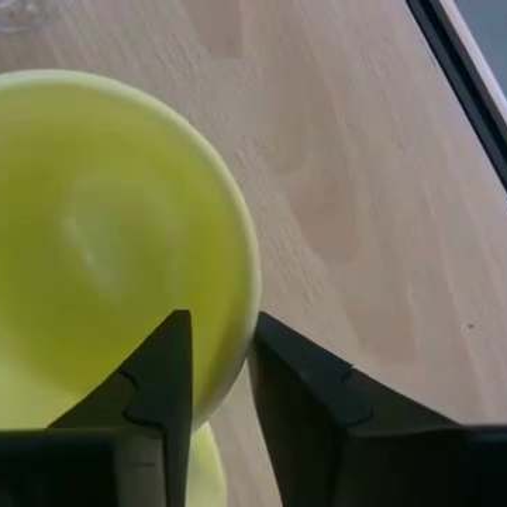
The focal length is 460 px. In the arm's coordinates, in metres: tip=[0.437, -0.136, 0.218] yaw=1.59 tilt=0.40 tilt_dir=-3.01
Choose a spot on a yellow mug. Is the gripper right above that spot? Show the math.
Yellow mug: at (49, 220)
Spot straight below the gripper: (231, 332)
Gap right in the picture ≈ -0.051 m
Gap up in the picture ≈ 0.029 m
Picture right, in the arm's axes = (cos(yaw), sin(yaw)) = (cos(1.59), sin(1.59)) = (-0.019, 1.000)
Picture up, in the arm's axes = (-sin(yaw), cos(yaw)) = (-1.000, -0.019)
Move = gap right × picture right + gap up × picture up = -0.051 × (-0.019, 1.000) + 0.029 × (-1.000, -0.019) = (-0.028, -0.052) m
Target = tip + move = (0.437, -0.136) + (-0.028, -0.052) = (0.409, -0.188) m
Length of the move = √((-0.028)² + (-0.052)²) = 0.059 m
Lined up (within 0.02 m)? 0.059 ≥ 0.02, so no
